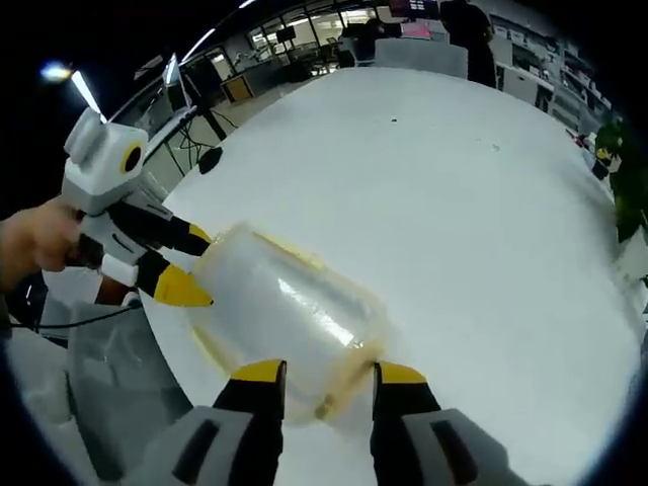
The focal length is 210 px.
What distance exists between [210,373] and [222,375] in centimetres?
2.1

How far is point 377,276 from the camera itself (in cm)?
21.7

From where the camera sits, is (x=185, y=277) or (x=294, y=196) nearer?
(x=185, y=277)

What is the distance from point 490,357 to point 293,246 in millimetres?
258

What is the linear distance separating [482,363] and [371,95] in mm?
634

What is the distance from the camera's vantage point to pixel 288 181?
1.088ft

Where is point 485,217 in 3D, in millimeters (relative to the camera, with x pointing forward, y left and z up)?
(211, -204, 51)

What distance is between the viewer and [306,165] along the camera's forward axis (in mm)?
342

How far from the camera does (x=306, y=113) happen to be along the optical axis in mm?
472

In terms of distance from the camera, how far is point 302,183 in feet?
1.05

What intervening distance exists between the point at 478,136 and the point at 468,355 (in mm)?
395

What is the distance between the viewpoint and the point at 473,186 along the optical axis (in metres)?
0.24

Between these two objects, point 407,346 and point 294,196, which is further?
point 294,196

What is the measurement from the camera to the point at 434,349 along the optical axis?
16.6 centimetres

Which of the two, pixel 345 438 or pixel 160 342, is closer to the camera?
pixel 345 438

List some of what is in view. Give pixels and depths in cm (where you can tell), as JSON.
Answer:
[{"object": "white bench", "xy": [476, 203], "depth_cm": 22.3}, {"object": "clear plastic food container", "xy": [278, 304]}]

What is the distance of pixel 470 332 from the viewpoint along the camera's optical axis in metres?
0.16

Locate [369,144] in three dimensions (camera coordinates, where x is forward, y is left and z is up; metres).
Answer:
(0.332, -0.077, 0.199)
